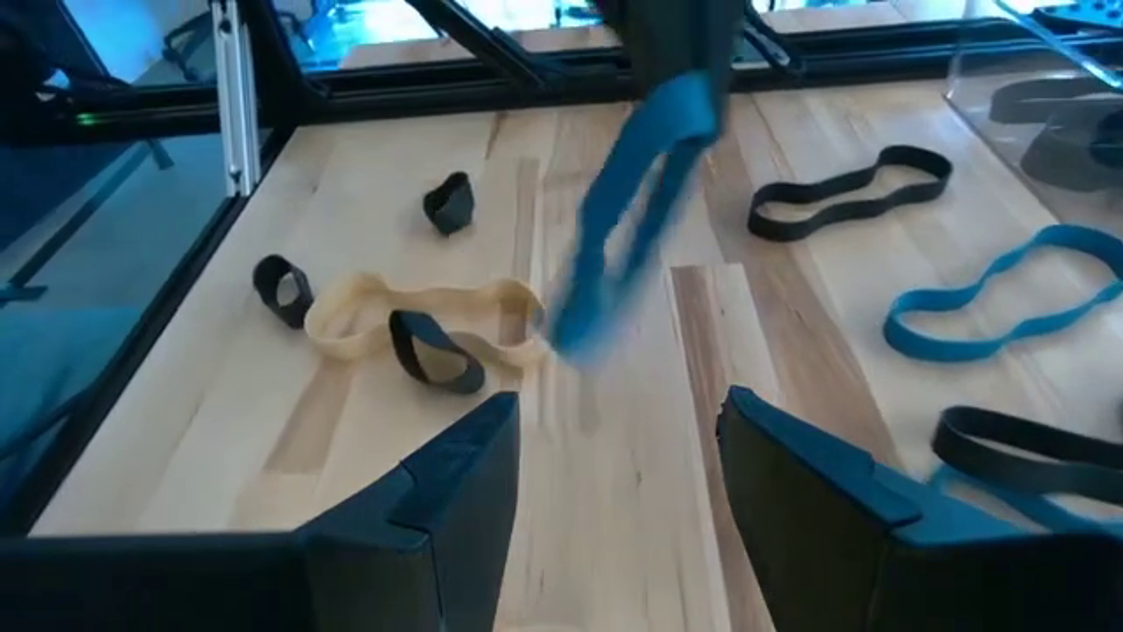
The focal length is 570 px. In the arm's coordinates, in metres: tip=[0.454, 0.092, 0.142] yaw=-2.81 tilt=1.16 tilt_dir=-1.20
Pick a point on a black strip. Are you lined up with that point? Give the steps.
Black strip: pixel (21, 511)
Spot straight below the gripper: below the image
Gap right in the image ≈ -0.282 m
Gap up in the image ≈ 0.058 m
Image right, in the arm's axes = (cos(yaw), sin(yaw)) = (cos(-2.81), sin(-2.81)) = (-0.946, -0.326)
Image up, in the arm's axes = (-sin(yaw), cos(yaw)) = (0.326, -0.946)
Move = gap right · image right + gap up · image up = -0.282 · (-0.946, -0.326) + 0.058 · (0.326, -0.946) = (0.286, 0.037) m
Target = tip + move = (0.454, 0.092) + (0.286, 0.037) = (0.740, 0.129) m
Distance to move = √(0.286² + 0.037²) = 0.288 m
Lined up (within 0.02 m)? 0.288 ≥ 0.02, so no
